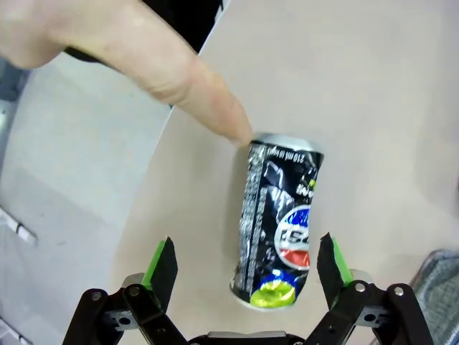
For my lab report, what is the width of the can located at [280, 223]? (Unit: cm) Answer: Around 4.4 centimetres across.
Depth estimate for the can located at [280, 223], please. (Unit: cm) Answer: Its depth is about 15.2 centimetres.
